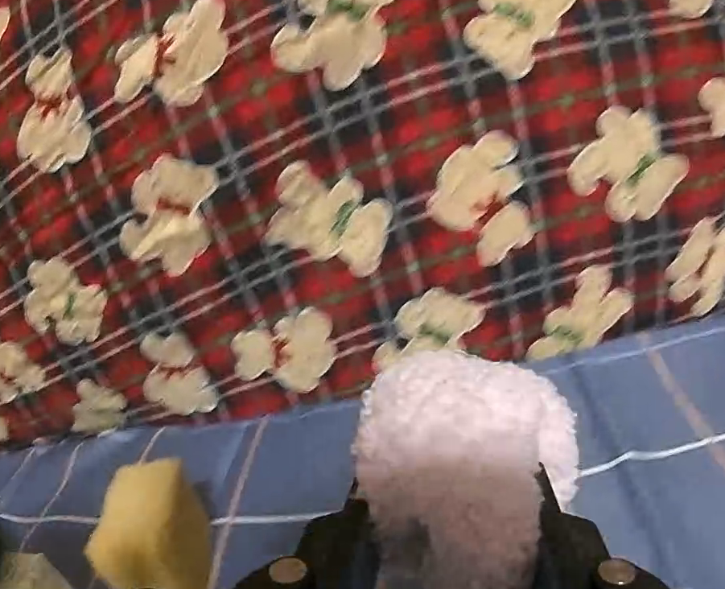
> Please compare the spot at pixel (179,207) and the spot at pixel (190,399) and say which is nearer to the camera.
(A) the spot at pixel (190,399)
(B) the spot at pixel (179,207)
(B)
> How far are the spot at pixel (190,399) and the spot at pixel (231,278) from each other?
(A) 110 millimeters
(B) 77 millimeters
(A)
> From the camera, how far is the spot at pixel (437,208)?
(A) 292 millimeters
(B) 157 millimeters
(A)
